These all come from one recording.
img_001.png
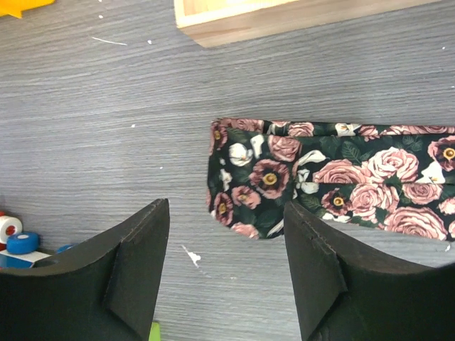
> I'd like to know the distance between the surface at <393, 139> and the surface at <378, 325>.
Approximately 17.3cm
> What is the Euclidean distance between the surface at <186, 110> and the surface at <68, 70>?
Approximately 12.8cm
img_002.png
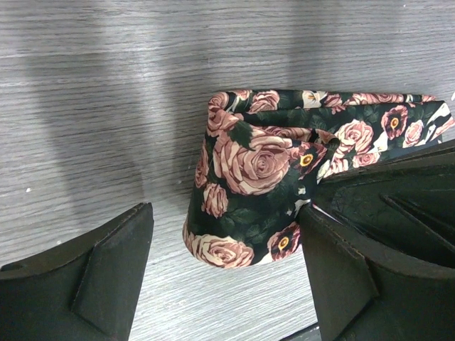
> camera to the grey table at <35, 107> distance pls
Approximately 12.3cm
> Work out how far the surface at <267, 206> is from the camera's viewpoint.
Approximately 12.9cm
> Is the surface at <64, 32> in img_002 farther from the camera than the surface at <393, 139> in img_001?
No
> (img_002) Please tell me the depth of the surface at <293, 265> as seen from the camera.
Approximately 22.9cm
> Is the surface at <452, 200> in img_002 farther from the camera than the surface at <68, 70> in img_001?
No
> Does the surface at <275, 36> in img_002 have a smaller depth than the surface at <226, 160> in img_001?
Yes
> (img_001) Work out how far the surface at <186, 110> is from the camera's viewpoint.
Approximately 25.7cm
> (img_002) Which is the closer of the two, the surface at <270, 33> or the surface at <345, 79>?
The surface at <270, 33>
